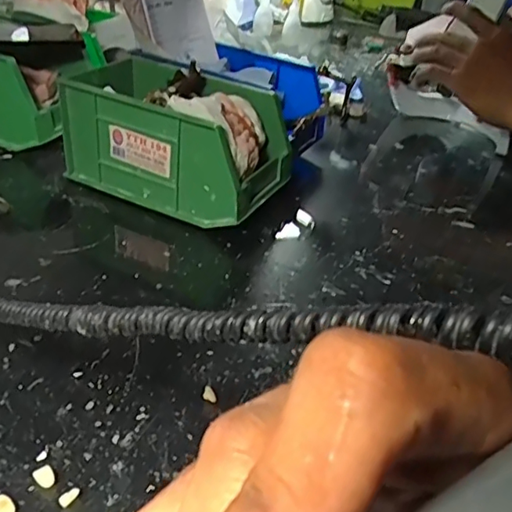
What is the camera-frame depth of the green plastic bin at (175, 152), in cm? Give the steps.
Edges: (60, 106), (290, 171)
Actual size across the view ≈ 20.4 cm
Size in the image = √((290 − 60)² + (171 − 106)²) = 239 px
Focal length ≈ 550 px
Distance = focal length × actual size / size in the image = 550 × 20.4 / 239 = 46.9 cm
